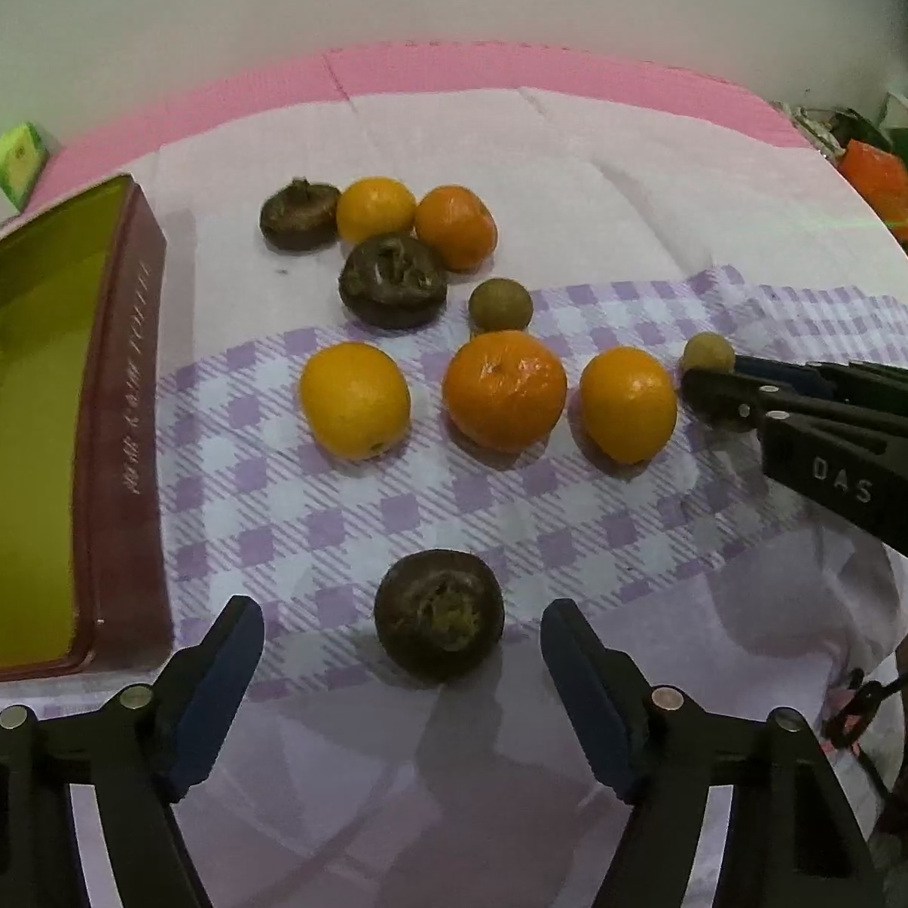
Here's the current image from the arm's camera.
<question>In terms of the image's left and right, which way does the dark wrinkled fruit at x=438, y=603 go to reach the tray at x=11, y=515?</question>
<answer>Left</answer>
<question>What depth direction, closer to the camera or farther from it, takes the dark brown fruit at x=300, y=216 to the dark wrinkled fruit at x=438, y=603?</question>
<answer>Closer</answer>
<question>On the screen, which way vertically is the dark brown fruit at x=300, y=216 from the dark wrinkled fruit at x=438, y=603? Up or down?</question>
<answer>Up</answer>
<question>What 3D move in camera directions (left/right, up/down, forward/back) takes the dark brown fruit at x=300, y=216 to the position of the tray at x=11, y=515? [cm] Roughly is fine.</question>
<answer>14 cm left, 15 cm down, 4 cm back</answer>
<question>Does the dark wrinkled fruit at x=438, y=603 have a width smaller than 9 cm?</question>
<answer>Yes</answer>
